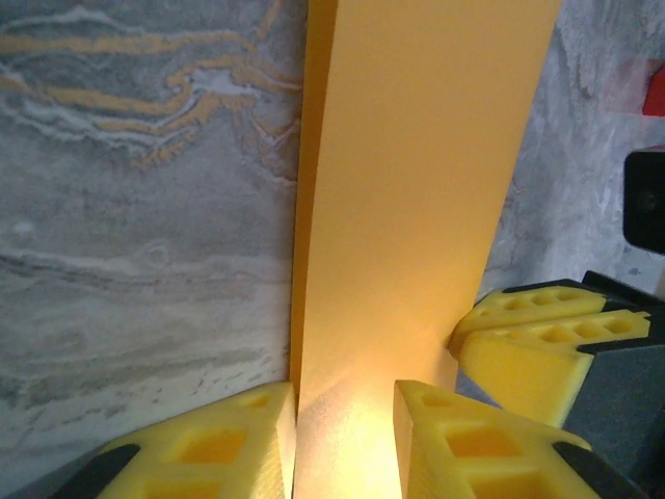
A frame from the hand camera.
Query: whats the distance to the orange-yellow paper located at (421, 85) from the gripper fingers
Roughly is fine. Don't use digits.
Result: Three inches.
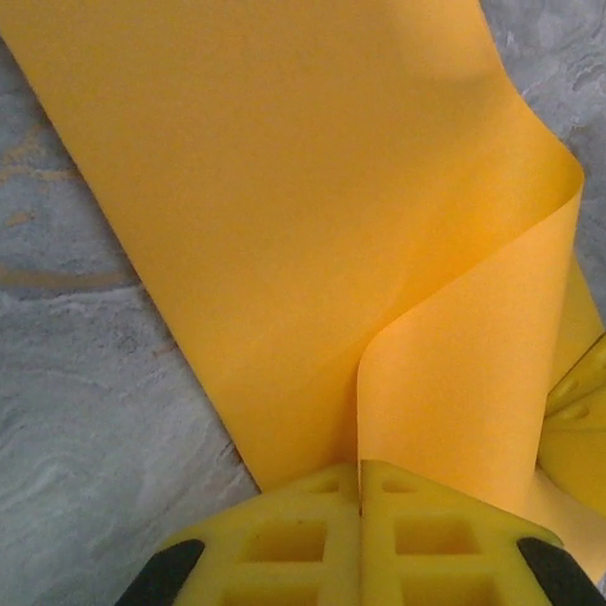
Query: whats the distance to the orange-yellow paper located at (328, 183) from the gripper fingers
Roughly is fine. Don't use digits.
Result: Two inches.
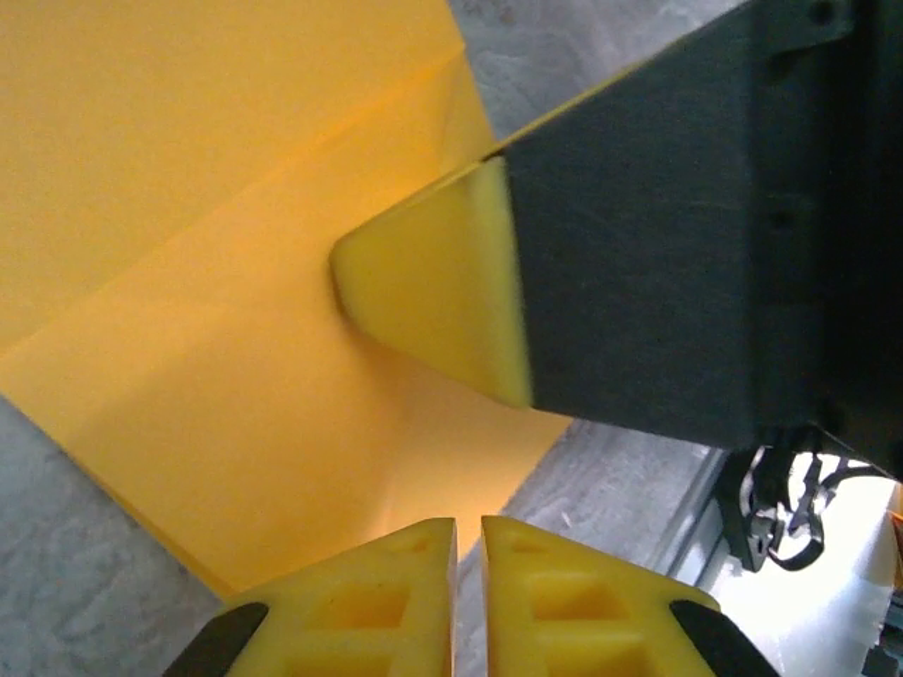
Query: whats the distance to the orange-yellow paper located at (192, 147) from the gripper fingers
Roughly is fine. Don't use digits.
Result: Three inches.
